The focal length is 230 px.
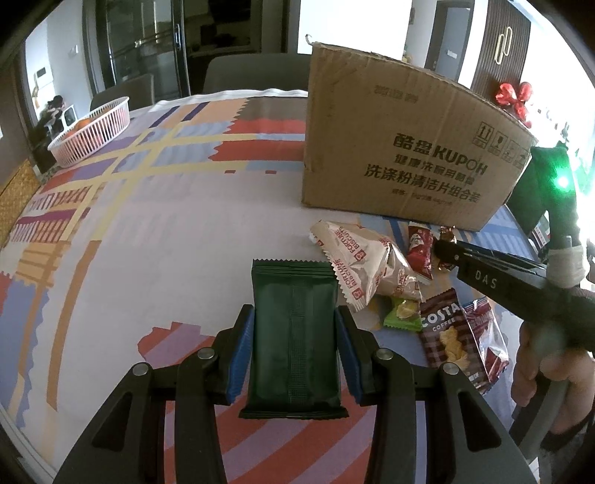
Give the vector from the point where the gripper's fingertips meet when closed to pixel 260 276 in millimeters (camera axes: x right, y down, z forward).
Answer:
(-19, -22, -6)

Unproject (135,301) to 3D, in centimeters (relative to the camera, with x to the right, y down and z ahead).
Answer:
(-13.5, 4.1, 15.6)

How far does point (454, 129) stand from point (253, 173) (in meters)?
0.219

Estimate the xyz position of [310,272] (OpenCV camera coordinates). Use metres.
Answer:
(0.009, 0.011, 0.126)

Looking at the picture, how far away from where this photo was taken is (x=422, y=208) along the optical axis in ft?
0.673

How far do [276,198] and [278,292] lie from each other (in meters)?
0.137

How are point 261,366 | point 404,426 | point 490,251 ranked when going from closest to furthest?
point 404,426 → point 261,366 → point 490,251

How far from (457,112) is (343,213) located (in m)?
0.147

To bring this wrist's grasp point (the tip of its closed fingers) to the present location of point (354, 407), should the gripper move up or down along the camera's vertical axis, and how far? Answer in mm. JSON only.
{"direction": "down", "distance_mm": 67}

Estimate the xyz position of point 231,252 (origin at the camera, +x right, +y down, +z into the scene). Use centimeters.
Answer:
(-5.5, -0.1, 19.1)

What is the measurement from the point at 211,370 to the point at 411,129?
193mm

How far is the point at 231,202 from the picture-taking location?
22.7cm

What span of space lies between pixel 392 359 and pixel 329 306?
51 millimetres

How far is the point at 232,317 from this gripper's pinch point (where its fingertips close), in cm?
5.4

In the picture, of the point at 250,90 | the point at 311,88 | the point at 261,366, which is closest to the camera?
the point at 261,366

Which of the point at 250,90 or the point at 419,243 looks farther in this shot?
the point at 250,90

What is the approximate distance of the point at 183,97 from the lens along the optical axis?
1166mm

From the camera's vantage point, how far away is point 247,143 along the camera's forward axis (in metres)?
0.306

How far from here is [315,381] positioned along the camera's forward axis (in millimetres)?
97

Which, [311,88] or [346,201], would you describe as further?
[346,201]

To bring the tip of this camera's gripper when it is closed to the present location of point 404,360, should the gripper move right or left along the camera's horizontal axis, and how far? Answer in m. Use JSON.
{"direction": "right", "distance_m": 0.040}

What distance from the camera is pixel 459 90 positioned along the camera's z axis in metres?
0.101

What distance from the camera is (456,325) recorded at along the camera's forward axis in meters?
0.139

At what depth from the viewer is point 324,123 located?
148mm

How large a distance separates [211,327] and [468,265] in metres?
0.179

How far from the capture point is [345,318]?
0.103m
